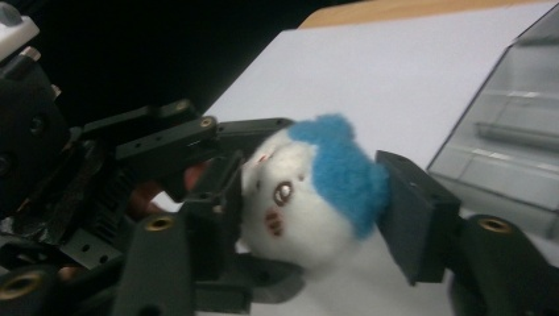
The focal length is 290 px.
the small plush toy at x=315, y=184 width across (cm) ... 4.8
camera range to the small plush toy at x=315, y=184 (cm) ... 8.7
